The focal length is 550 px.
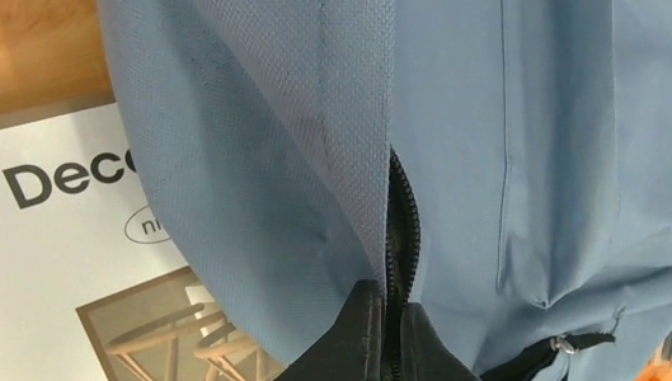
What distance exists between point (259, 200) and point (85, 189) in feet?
0.200

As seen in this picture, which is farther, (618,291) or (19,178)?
(618,291)

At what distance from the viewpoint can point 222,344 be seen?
0.223 metres

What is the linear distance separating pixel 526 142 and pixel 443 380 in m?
0.230

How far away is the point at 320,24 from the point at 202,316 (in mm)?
137

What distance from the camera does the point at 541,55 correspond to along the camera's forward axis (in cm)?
28.5

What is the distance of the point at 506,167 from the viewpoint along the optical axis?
0.289 meters

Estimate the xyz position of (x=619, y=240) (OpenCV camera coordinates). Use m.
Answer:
(0.167, 0.029, 0.305)

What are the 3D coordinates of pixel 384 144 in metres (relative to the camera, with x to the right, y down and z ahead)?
(0.011, -0.010, 0.122)

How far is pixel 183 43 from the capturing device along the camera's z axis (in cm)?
16.8

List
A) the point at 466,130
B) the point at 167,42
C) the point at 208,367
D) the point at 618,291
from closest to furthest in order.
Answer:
the point at 167,42 → the point at 208,367 → the point at 466,130 → the point at 618,291

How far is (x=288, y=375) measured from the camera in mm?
87

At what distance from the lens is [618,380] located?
0.323 meters

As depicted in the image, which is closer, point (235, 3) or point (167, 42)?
point (235, 3)

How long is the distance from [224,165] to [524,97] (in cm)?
17.6

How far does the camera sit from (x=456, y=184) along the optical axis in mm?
279

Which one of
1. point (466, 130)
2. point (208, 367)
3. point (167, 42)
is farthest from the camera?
point (466, 130)

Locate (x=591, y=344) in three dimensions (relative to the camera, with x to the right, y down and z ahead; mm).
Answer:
(150, 91, 302)

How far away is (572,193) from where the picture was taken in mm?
288

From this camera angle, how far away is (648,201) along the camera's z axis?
1.022 feet

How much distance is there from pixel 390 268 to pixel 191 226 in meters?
0.082

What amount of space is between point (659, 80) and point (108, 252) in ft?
0.999
